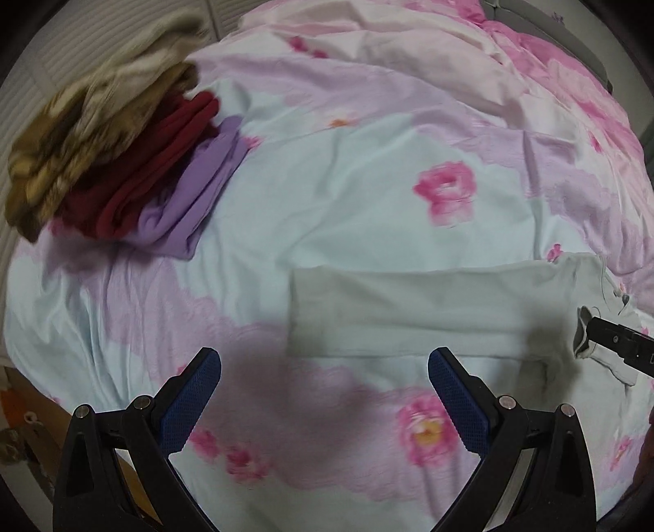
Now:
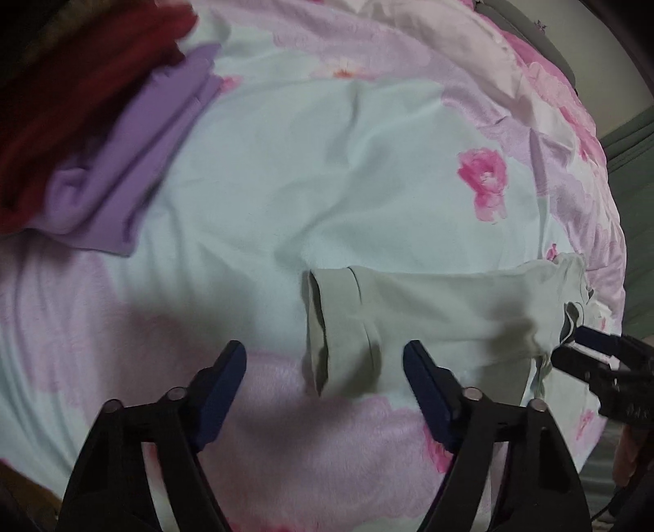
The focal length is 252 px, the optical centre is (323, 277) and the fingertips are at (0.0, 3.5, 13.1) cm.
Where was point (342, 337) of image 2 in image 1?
[308, 313]
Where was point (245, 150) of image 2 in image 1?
[262, 193]
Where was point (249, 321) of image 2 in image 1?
[256, 302]
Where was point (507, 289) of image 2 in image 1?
[476, 286]
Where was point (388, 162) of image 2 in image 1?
[357, 190]
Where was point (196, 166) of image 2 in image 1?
[231, 205]
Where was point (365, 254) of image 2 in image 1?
[333, 258]
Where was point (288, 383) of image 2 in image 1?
[277, 344]
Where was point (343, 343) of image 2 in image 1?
[308, 318]
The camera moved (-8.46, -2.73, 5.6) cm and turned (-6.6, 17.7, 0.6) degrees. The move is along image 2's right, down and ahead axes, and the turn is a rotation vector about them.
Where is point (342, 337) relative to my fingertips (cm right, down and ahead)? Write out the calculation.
Same point in image 1: (308, 313)
Lens distortion: small
Corrected for the turn = (308, 313) rotated by (6.6, -17.7, -0.6) degrees = (226, 286)
Parallax in x = 226 - 342 = -116 px
Pixels from centre = 226 - 323 = -97 px
Depth = (focal length · move right - pixels from centre · move ahead) / parallax = (252 · (-8.46) - (-97) · 5.6) / (-116) = (-2131.92 - (-543.2)) / (-116) = -1588.72 / (-116) = 13.7 cm
Right of the camera = (x - centre x) · depth / focal length = (342 - 323) · 13.7 / 252 = 1.0 cm
Down from the camera = (y - centre y) · depth / focal length = (337 - 277) · 13.7 / 252 = 3.3 cm
From the fingertips = (right, down, depth) - fingertips = (1.0, 3.3, 13.7) - (0.0, 3.5, 13.1) = (1.0, -0.2, 0.6) cm
Would closing now pinch that exact spot? maybe
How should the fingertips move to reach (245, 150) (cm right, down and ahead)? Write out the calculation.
Same point in image 1: (262, 193)
Lens distortion: large, but it has little effect on this depth
Corrected for the turn = (262, 193) rotated by (6.6, -17.7, -0.6) degrees = (162, 145)
Parallax in x = 162 - 245 = -83 px
Pixels from centre = 162 - 323 = -161 px
Depth = (focal length · move right - pixels from centre · move ahead) / parallax = (252 · (-8.46) - (-161) · 5.6) / (-83) = (-2131.92 - (-901.6)) / (-83) = -1230.32 / (-83) = 14.8 cm
Right of the camera ≈ -5.2 cm
Down from the camera ≈ -8.5 cm
From the fingertips = (right, down, depth) - fingertips = (-5.2, -8.5, 14.8) - (0.0, 3.5, 13.1) = (-5.2, -12.0, 1.7) cm
Would closing now pinch that exact spot? no
